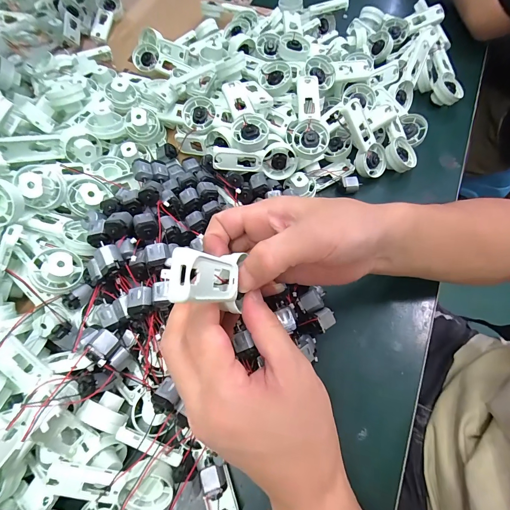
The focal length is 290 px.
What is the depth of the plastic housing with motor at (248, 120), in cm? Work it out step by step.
Endpoints: (243, 83), (245, 151)
True size: about 7.6 cm
Size in pixels = sqrt((245 - 243)^2 + (151 - 83)^2) = 68 px
Depth = focal length * true size / size in pixels = 290 * 7.6 / 68 = 32.4 cm
